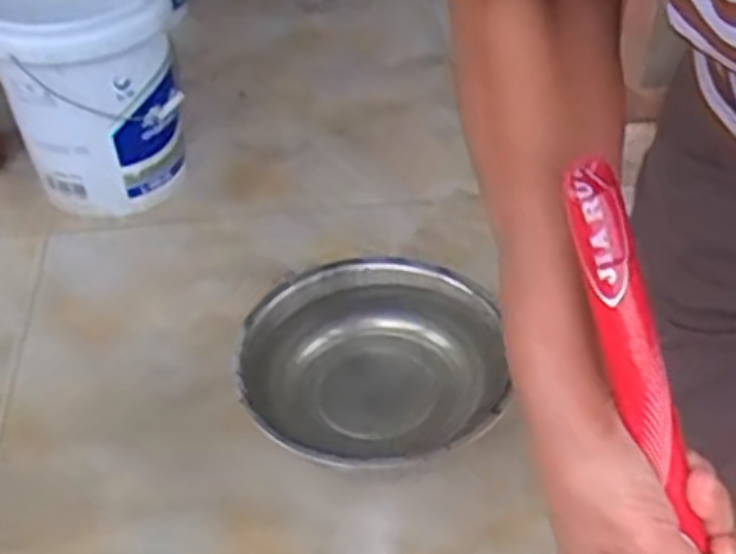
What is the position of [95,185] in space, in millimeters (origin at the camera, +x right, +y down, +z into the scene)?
(-424, -140, 1453)

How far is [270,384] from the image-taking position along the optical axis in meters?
1.175

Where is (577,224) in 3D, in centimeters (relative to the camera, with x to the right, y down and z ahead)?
(7.9, -1.9, 34.8)

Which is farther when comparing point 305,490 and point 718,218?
point 305,490

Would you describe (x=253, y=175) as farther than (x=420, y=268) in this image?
Yes

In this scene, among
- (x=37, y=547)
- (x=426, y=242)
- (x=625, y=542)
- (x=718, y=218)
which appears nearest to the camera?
(x=625, y=542)

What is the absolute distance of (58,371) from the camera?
4.192 ft

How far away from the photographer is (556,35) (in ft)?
1.254

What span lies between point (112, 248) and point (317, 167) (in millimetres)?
375

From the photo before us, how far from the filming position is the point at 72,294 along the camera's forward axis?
4.596 feet

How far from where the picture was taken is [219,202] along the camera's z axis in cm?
153.5

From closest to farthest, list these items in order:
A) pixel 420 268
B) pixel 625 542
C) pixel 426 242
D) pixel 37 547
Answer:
1. pixel 625 542
2. pixel 37 547
3. pixel 420 268
4. pixel 426 242

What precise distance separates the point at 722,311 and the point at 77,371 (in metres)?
0.970

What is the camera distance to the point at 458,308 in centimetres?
124.2

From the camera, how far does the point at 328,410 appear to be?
4.018 ft

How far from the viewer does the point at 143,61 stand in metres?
1.418

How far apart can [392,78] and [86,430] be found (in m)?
0.997

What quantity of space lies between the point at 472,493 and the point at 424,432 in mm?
99

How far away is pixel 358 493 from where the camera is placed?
1107 millimetres

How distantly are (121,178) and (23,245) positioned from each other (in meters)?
0.185

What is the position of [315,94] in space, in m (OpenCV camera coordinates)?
(-0.101, -0.350, 1.821)

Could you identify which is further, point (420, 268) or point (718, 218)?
point (420, 268)

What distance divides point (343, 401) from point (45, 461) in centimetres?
39.5
